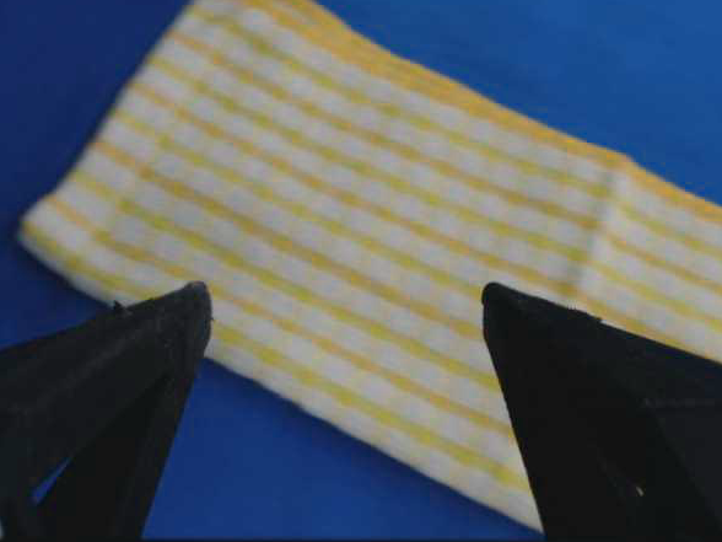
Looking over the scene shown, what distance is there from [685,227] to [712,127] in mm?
48

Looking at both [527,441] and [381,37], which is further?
[381,37]

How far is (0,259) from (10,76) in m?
0.070

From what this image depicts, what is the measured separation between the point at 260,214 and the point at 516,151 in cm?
9.7

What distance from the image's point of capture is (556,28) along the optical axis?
0.314 metres

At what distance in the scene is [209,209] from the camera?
0.273m

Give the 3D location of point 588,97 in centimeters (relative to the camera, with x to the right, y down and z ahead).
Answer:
(8.8, -6.7, 30.4)

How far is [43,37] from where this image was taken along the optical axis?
29.0 centimetres

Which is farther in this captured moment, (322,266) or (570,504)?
(322,266)

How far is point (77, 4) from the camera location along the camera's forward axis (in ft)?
0.974

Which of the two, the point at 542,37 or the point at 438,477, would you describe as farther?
the point at 542,37

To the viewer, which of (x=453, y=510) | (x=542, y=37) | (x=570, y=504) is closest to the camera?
(x=570, y=504)

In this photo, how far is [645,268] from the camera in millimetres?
279

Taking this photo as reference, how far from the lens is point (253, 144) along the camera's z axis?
0.282 m

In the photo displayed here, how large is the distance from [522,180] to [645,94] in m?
0.066

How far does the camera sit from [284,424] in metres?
0.258

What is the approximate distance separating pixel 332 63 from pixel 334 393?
0.125 m

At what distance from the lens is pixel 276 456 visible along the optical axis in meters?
0.254

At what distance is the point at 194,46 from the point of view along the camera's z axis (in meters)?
0.292

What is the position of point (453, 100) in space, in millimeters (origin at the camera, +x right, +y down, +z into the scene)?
(35, -64, 296)

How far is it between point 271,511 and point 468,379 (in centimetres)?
7.8

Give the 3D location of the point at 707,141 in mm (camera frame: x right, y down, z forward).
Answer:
(133, -49, 302)

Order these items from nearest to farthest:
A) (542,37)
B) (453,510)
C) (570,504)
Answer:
(570,504) → (453,510) → (542,37)
